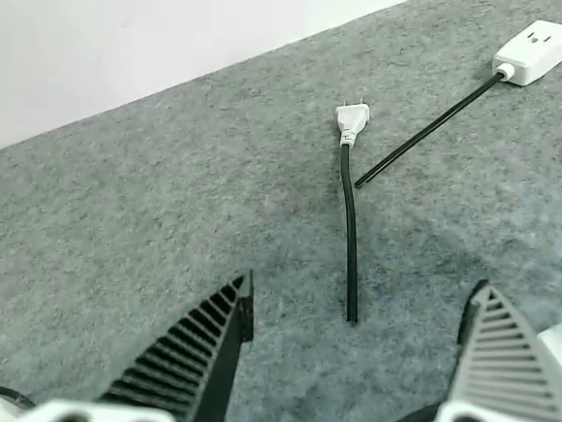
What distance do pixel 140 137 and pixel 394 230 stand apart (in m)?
0.247

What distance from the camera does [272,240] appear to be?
0.264m

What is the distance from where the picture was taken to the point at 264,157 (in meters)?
0.321

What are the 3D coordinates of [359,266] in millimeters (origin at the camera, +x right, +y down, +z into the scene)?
(43, 30, 236)

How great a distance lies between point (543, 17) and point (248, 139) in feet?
0.818

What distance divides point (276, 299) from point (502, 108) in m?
0.195

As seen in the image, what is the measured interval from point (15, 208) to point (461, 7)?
1.378 ft

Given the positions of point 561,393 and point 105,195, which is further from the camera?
point 105,195

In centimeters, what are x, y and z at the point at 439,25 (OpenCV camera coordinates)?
(13.5, -15.8, 38.0)

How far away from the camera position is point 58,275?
0.295 meters

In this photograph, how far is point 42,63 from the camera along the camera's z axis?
39.9 cm

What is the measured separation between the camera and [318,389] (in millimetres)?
197

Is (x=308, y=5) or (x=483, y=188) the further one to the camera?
(x=308, y=5)

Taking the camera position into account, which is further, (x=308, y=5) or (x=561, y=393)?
(x=308, y=5)

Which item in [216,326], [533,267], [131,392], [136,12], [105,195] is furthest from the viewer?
[136,12]

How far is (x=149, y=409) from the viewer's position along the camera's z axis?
0.081 meters

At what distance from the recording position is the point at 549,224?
224 mm

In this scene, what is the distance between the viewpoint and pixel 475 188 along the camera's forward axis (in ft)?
0.825

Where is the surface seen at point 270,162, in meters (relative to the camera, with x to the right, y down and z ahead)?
(-0.007, -0.035, 0.315)

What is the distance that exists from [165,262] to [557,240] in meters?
0.217

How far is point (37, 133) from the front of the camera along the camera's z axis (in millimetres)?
442

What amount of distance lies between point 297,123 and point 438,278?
0.169m

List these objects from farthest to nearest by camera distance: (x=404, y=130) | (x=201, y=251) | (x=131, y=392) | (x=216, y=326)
(x=404, y=130), (x=201, y=251), (x=216, y=326), (x=131, y=392)
